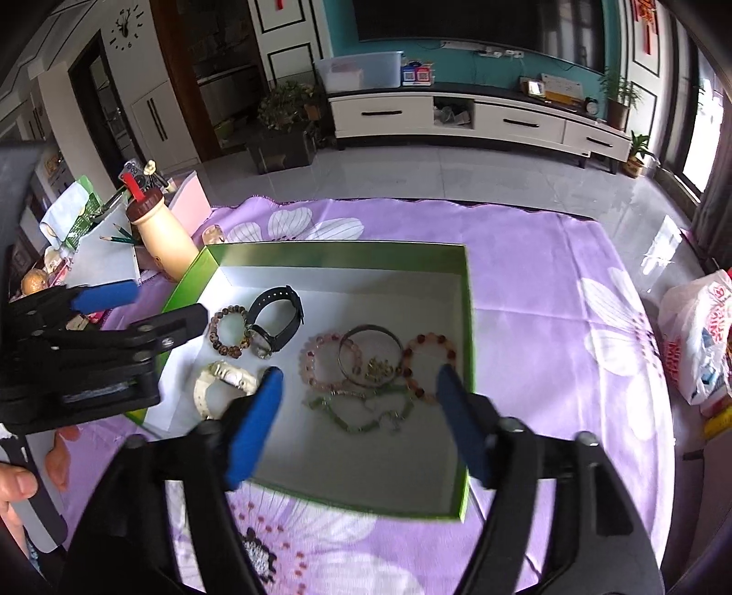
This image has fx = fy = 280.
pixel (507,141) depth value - 1374 millimetres
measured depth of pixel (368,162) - 1497 millimetres
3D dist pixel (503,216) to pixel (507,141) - 1492 millimetres
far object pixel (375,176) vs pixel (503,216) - pixel (375,176)
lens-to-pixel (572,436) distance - 171 millimetres
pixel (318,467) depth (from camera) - 195 millimetres
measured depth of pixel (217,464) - 60 millimetres
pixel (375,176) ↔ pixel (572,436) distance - 1417 millimetres
